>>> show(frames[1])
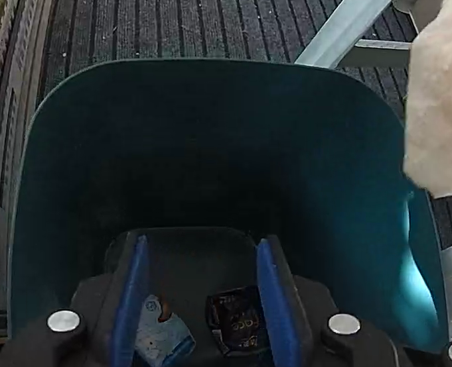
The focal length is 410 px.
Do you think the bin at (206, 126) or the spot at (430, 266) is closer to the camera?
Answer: The spot at (430, 266) sits closer.
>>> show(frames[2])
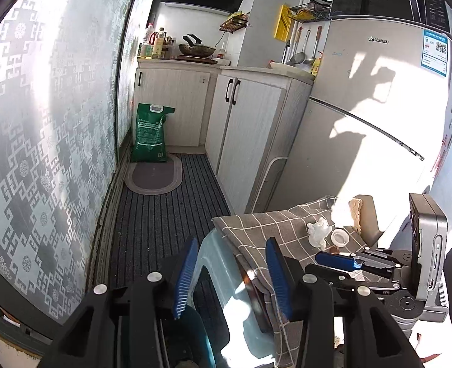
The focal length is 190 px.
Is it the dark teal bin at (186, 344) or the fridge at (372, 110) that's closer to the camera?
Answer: The fridge, I think.
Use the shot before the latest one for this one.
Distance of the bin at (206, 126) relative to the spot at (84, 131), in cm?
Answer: Somewhere around 8.8 centimetres.
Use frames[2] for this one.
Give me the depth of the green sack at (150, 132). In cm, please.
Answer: 122.8 centimetres, roughly.
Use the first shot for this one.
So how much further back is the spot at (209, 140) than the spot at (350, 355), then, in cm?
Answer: Around 23.0 centimetres, I think.
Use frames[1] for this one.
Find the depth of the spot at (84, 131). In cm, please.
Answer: About 23.5 centimetres from the camera.
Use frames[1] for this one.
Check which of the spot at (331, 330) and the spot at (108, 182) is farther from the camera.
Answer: My answer is the spot at (108, 182).
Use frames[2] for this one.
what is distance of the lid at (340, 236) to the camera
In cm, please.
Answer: 33.6 centimetres or so.
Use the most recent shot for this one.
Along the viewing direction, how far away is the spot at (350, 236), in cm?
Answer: That's 33.4 centimetres.
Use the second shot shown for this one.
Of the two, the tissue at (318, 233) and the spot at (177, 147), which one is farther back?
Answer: The spot at (177, 147) lies farther out.
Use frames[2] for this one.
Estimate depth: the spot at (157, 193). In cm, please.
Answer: The depth is 104.6 centimetres.
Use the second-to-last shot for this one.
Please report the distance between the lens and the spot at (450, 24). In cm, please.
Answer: 7.7 centimetres, roughly.
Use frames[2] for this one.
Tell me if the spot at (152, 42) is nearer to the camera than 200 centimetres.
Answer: Yes.
